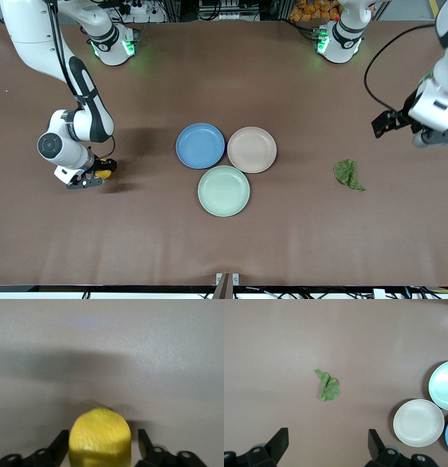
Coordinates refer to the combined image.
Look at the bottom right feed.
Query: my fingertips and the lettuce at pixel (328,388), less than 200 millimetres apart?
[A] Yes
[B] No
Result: [B] No
